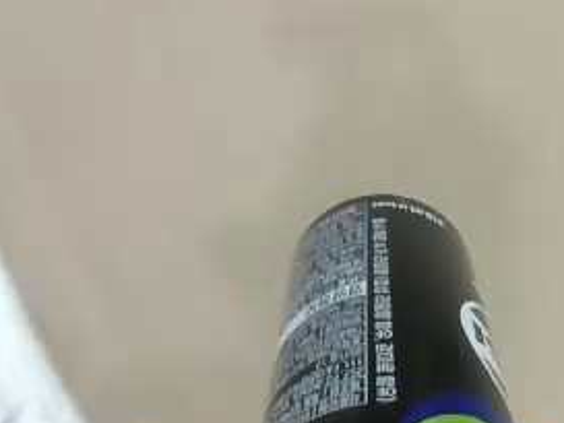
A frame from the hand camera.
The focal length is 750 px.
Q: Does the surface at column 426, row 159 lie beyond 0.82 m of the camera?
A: Nope.
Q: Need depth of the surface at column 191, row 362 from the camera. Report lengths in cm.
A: 41.4 cm.
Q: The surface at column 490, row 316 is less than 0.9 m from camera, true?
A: Yep.
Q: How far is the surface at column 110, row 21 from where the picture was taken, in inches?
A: 15.3 in.
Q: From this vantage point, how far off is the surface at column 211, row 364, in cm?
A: 41.4 cm.
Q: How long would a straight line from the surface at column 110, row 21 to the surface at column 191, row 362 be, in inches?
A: 7.6 in.
